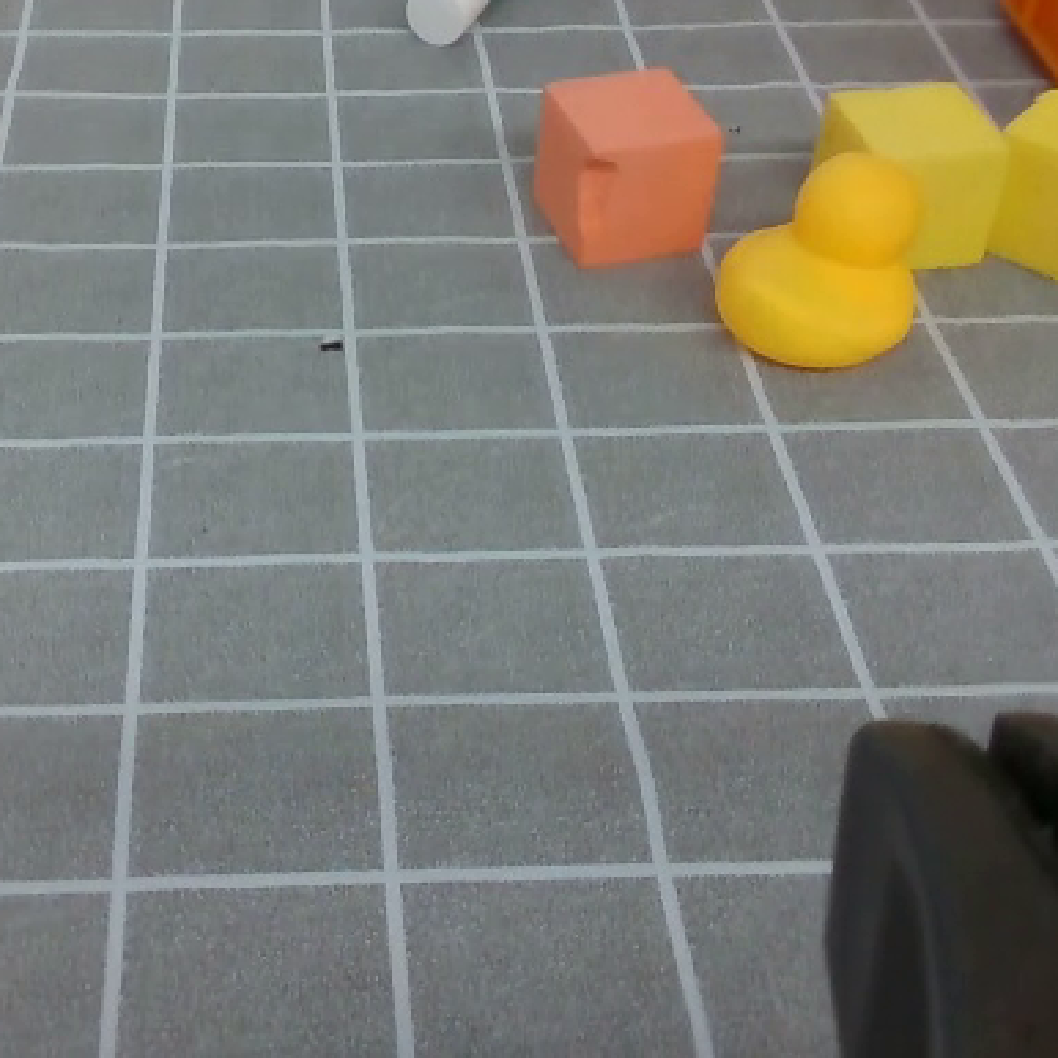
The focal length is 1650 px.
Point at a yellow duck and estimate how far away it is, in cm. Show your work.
Location: (815, 291)
Edges: (811, 368), (822, 163)
Size in the image = √((822 − 811)² + (368 − 163)²) = 205 px
Real size ≈ 5.1 cm
Distance from the camera = focal length × real size / size in the image = 1650 × 5.1 / 205 = 41.0 cm
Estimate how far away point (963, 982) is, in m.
0.078
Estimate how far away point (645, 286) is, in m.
0.440
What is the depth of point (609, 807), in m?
0.317
